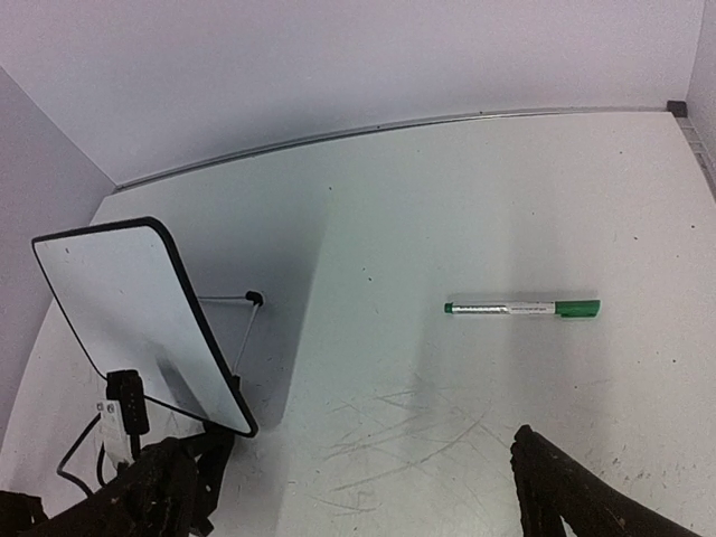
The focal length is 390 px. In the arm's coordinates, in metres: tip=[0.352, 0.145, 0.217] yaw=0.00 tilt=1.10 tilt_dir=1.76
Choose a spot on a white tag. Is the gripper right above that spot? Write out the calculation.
White tag: pixel (113, 413)
Where the gripper would land: (451, 484)
Offset right in the image ≈ -0.233 m
Offset up in the image ≈ 0.040 m
Image right, in the arm's axes = (cos(yaw), sin(yaw)) = (cos(0.00), sin(0.00)) = (1.000, 0.000)
Image up, in the arm's axes = (-sin(yaw), cos(yaw)) = (0.000, 1.000)
Move = offset right × image right + offset up × image up = -0.233 × (1.000, 0.000) + 0.040 × (0.000, 1.000) = (-0.233, 0.040) m
Goal = tip + move = (0.352, 0.145) + (-0.233, 0.040) = (0.119, 0.185) m
Distance to move = √((-0.233)² + 0.040²) = 0.236 m
Lined up (within 0.02 m)? 0.236 ≥ 0.02, so no
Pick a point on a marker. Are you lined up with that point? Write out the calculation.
Marker: pixel (520, 308)
Where the gripper would land: (451, 484)
Offset right in the image ≈ 0.078 m
Offset up in the image ≈ 0.139 m
Image right, in the arm's axes = (cos(yaw), sin(yaw)) = (cos(0.00), sin(0.00)) = (1.000, 0.000)
Image up, in the arm's axes = (-sin(yaw), cos(yaw)) = (0.000, 1.000)
Move = offset right × image right + offset up × image up = 0.078 × (1.000, 0.000) + 0.139 × (0.000, 1.000) = (0.078, 0.139) m
Goal = tip + move = (0.352, 0.145) + (0.078, 0.139) = (0.430, 0.284) m
Distance to move = √(0.078² + 0.139²) = 0.159 m
Lined up (within 0.02 m)? 0.159 ≥ 0.02, so no
